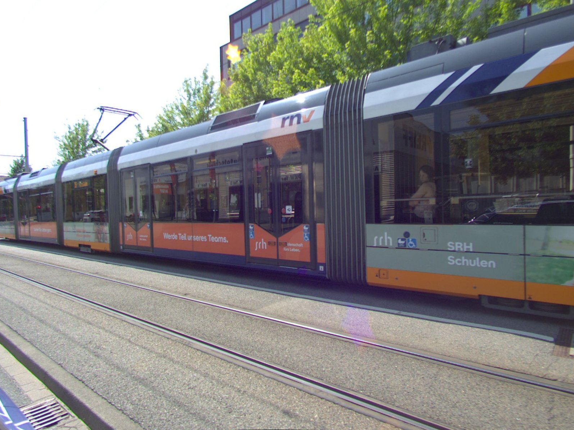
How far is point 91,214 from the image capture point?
12.2m

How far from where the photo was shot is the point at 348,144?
5327 mm

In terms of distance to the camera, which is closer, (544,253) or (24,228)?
(544,253)

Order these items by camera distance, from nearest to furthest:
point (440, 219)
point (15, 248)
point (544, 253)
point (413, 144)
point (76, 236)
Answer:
point (544, 253) → point (440, 219) → point (413, 144) → point (76, 236) → point (15, 248)

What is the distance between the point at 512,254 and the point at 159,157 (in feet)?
24.2

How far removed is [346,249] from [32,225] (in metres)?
15.5

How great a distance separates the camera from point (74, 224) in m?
12.3

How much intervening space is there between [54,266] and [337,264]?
8489 millimetres

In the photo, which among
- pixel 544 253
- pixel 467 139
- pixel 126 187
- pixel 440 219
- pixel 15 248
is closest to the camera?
pixel 544 253

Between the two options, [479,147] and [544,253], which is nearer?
[544,253]

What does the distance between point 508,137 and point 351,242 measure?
10.5 feet

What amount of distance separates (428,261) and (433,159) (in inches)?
49.3

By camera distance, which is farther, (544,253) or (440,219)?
(440,219)

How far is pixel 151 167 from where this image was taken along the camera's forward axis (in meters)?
8.83

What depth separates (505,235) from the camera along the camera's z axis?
4.06 meters

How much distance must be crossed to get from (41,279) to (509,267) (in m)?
8.71

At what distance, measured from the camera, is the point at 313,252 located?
18.9 feet

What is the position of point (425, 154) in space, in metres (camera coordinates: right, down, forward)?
(1.74, -0.74, 4.54)

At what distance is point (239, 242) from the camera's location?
22.4 feet

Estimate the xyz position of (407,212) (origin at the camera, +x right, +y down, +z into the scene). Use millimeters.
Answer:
(1616, -29, 4845)

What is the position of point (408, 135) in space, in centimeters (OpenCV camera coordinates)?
(164, -104, 487)

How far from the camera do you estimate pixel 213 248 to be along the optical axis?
7.34 meters

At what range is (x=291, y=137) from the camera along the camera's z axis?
590cm
